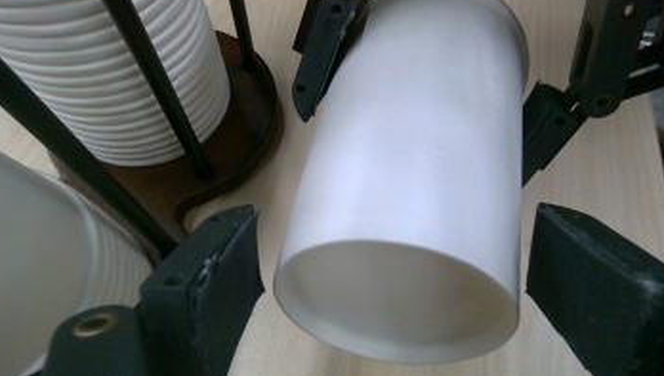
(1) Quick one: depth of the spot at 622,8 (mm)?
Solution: approximately 97 mm
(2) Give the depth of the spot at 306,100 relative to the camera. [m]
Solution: approximately 0.133 m
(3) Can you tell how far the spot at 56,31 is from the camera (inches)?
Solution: approximately 4.9 in
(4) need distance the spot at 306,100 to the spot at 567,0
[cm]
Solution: approximately 22.2 cm
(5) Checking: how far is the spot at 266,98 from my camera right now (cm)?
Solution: approximately 20.8 cm
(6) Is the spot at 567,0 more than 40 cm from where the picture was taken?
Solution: no
